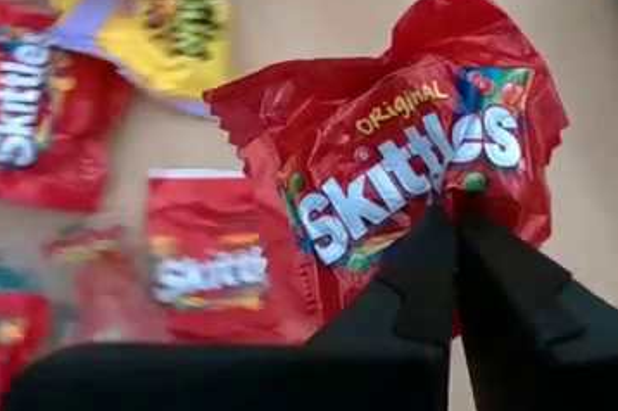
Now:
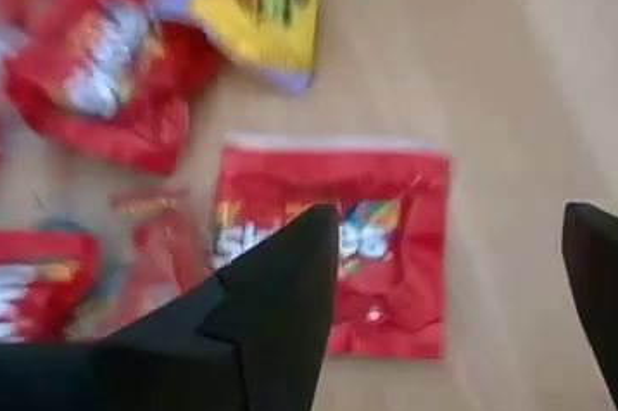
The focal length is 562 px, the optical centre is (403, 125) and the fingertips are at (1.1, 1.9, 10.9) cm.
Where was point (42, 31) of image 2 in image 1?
out of view
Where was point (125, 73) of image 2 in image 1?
[38, 118]
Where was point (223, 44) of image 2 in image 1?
[138, 78]
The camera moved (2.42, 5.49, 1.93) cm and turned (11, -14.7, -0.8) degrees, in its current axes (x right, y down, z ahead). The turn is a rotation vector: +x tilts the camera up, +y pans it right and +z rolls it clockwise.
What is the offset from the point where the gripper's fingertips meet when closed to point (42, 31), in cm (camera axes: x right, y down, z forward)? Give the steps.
Match in image 1: out of view, so can't triangulate
Depth by eye ≈ 20.9 cm
Right of the camera ≈ -13.6 cm
Down from the camera ≈ -3.5 cm
From the fingertips = (right, down, depth) - fingertips = (-13.6, -3.5, 20.9) - (1.1, 1.9, 10.9) = (-14.7, -5.4, 10.0) cm
Between the fingers? no
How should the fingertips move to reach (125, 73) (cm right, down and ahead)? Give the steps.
Match in image 1: (38, 118)
Lens distortion: small
Without the rotation = (38, 118) rotated by (-11, 14.7, 0.8) degrees = (213, 218)
Shift in y = 218 - 73 = 145 px
Pixels from centre = 218 - 125 = 93 px
Depth = (focal length × move down - pixels from centre × move ahead) / shift = (562 × 5.49 - 93 × 1.93) / 145 = (3085.38 - 179.49) / 145 = 2905.89 / 145 = 20.0 cm
Right of the camera = (x - centre x) × depth / focal length = (125 - 403) × 20.0 / 562 = -9.9 cm
Down from the camera = (y - centre y) × depth / focal length = (73 - 125) × 20.0 / 562 = -1.9 cm
From the fingertips = (right, down, depth) - fingertips = (-9.9, -1.9, 20.0) - (1.1, 1.9, 10.9) = (-11.0, -3.8, 9.1) cm
Between the fingers? no
